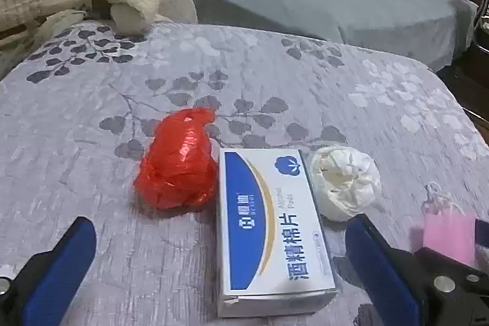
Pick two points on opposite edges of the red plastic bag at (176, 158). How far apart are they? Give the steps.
Actual size ≈ 4.2 cm
Endpoints: (141, 160), (211, 157)
Size in pixels = √((211 - 141)² + (160 - 157)²) = 70 px
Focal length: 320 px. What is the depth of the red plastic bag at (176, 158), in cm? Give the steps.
Depth = focal length · actual size / size in pixels = 320 · 4.2 / 70 = 19.2 cm
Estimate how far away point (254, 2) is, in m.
0.788
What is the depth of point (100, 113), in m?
0.275
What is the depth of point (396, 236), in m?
0.189
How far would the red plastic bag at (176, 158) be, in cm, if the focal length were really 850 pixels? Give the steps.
Depth = focal length · actual size / size in pixels = 850 · 4.2 / 70 = 51.0 cm
